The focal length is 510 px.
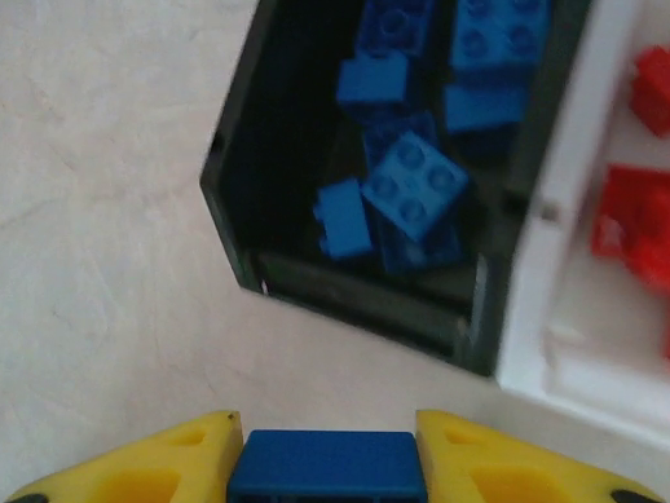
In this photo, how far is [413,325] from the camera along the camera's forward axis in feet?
0.647

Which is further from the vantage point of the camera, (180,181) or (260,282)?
(180,181)

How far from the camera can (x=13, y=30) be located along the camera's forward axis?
405 millimetres

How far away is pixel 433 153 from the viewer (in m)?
0.194

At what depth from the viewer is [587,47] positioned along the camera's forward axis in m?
0.146

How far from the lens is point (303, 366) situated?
10.03 inches

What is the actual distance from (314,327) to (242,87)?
0.121 m

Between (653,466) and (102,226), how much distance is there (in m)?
0.318

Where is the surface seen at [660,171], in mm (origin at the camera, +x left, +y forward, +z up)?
(-106, 167, 26)

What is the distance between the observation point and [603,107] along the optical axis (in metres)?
0.143

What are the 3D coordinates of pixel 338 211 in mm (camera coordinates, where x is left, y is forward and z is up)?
(-1, 220, 17)

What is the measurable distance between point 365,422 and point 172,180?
0.598 feet

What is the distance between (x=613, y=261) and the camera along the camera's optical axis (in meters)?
0.202

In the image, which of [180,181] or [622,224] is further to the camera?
[180,181]

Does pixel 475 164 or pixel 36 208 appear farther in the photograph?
pixel 36 208

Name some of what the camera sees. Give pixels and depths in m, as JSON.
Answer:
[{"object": "blue brick", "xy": [327, 484], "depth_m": 0.073}, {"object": "black bin", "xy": [239, 193], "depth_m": 0.210}]

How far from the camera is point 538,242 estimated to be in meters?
0.144

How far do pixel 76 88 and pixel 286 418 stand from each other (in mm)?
281
